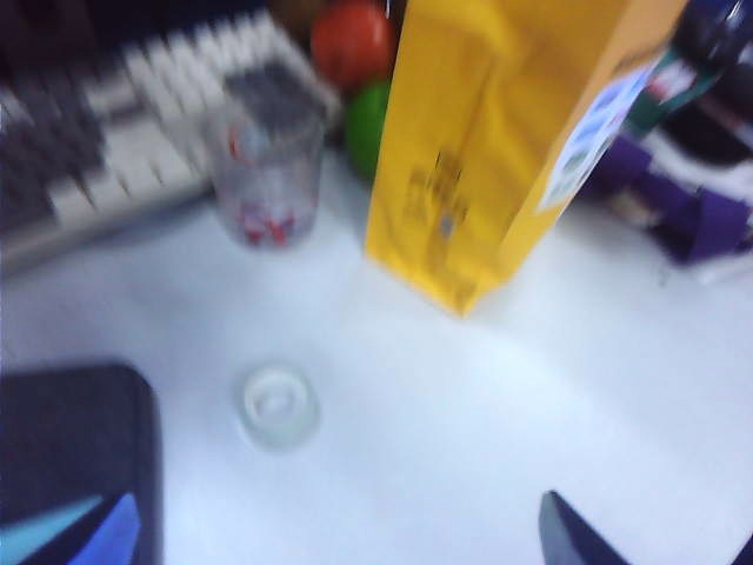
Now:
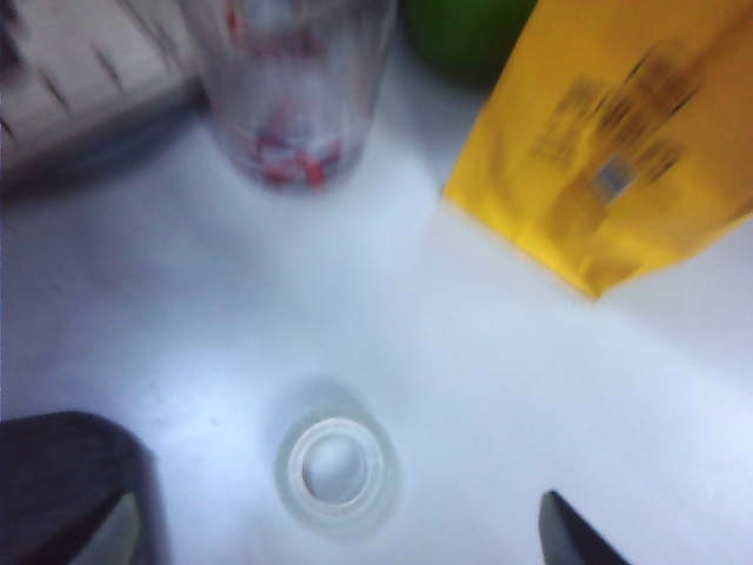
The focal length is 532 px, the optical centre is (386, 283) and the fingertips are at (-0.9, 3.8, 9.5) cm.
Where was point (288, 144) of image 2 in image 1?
[260, 213]
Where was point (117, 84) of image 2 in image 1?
[160, 183]
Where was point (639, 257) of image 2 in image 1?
[473, 277]
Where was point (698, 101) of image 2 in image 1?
[468, 171]
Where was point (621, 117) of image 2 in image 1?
[440, 185]
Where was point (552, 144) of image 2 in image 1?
[413, 207]
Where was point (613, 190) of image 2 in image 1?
[448, 231]
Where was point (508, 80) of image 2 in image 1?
[382, 172]
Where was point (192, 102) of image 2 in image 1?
[205, 195]
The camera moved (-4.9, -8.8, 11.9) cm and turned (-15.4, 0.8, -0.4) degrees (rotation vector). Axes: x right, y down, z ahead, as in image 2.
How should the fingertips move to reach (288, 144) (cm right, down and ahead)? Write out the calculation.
In image 1: (260, 213)
Lens distortion: small
Corrected for the turn = (260, 213) rotated by (15.4, -0.8, 0.4) degrees = (243, 57)
Shift in y = 57 - 144 = -87 px
Pixels from centre = 57 - 283 = -226 px
Depth = (focal length * move down - pixels from centre * move ahead) / shift = (532 * (-8.8) - (-226) * 11.9) / (-87) = (-4681.6 - (-2689.4)) / (-87) = -1992.2 / (-87) = 22.9 cm
Right of the camera = (x - centre x) * depth / focal length = (288 - 386) * 22.9 / 532 = -4.2 cm
Down from the camera = (y - centre y) * depth / focal length = (144 - 283) * 22.9 / 532 = -6.0 cm
Offset = (right, down, depth) - fingertips = (-4.2, -6.0, 22.9) - (-0.9, 3.8, 9.5) = (-3.3, -9.8, 13.4) cm
Would closing now pinch that exact spot? no
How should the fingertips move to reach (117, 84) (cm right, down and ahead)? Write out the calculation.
In image 1: (160, 183)
Lens distortion: small
Corrected for the turn = (160, 183) rotated by (15.4, -0.8, 0.4) degrees = (131, 20)
Shift in y = 20 - 84 = -64 px
Pixels from centre = 20 - 283 = -263 px
Depth = (focal length * move down - pixels from centre * move ahead) / shift = (532 * (-8.8) - (-263) * 11.9) / (-64) = (-4681.6 - (-3129.7)) / (-64) = -1551.9 / (-64) = 24.2 cm
Right of the camera = (x - centre x) * depth / focal length = (117 - 386) * 24.2 / 532 = -12.2 cm
Down from the camera = (y - centre y) * depth / focal length = (84 - 283) * 24.2 / 532 = -9.1 cm
Offset = (right, down, depth) - fingertips = (-12.2, -9.1, 24.2) - (-0.9, 3.8, 9.5) = (-11.3, -12.9, 14.7) cm
Would closing now pinch that exact spot? no
